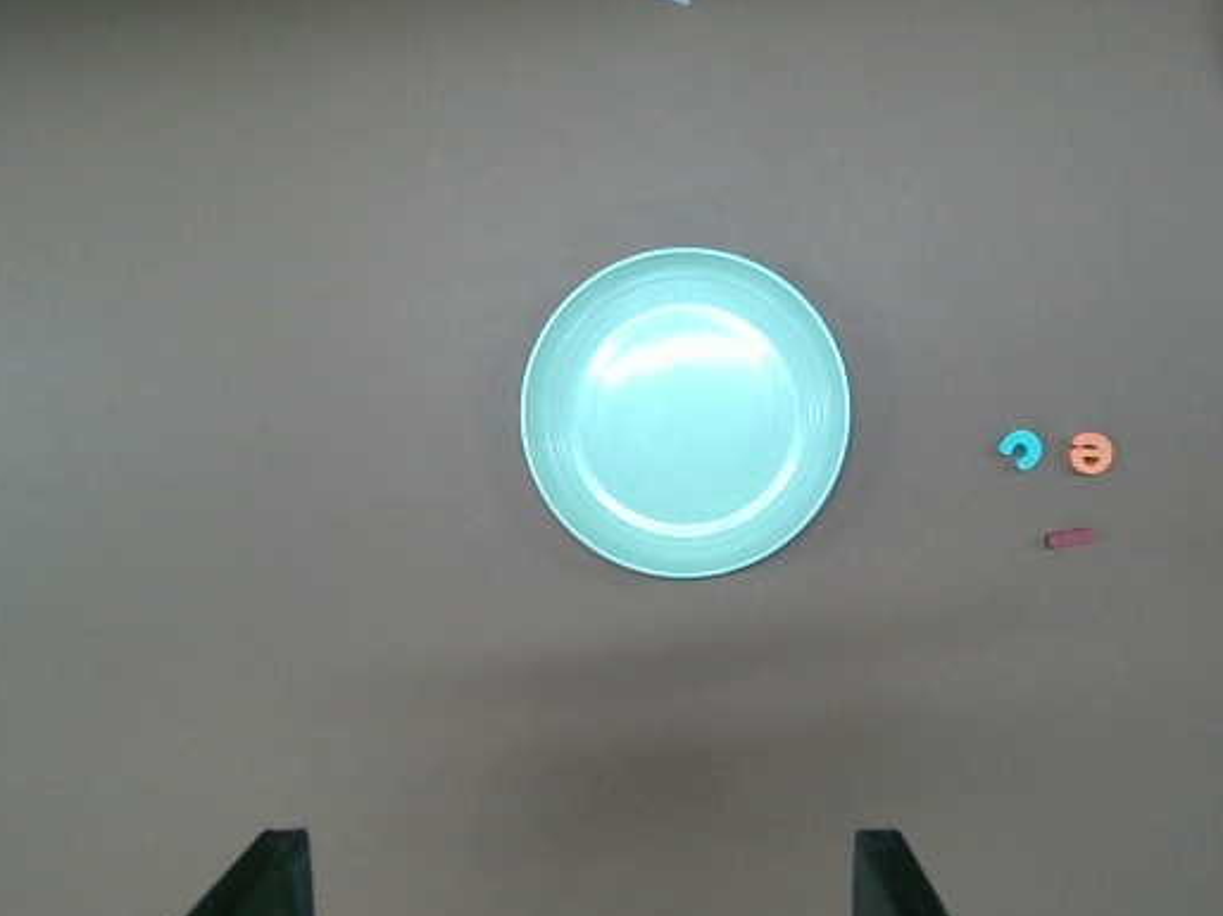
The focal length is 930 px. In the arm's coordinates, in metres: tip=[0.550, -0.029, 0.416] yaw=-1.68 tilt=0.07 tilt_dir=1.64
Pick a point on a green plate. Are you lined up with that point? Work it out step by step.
Green plate: pixel (686, 412)
Where the gripper would land: (674, 533)
Offset right in the image ~ 0.009 m
Offset up in the image ~ 0.074 m
Image right, in the arm's axes = (cos(yaw), sin(yaw)) = (cos(-1.68), sin(-1.68)) = (-0.109, -0.994)
Image up, in the arm's axes = (-sin(yaw), cos(yaw)) = (0.994, -0.109)
Move = offset right * image right + offset up * image up = 0.009 * (-0.109, -0.994) + 0.074 * (0.994, -0.109) = (0.073, -0.017) m
Goal = tip + move = (0.550, -0.029) + (0.073, -0.017) = (0.623, -0.046) m
Length of the move = sqrt(0.073**2 + (-0.017)**2) = 0.075 m
Lined up (within 0.02 m)? 0.075 >= 0.02, so no
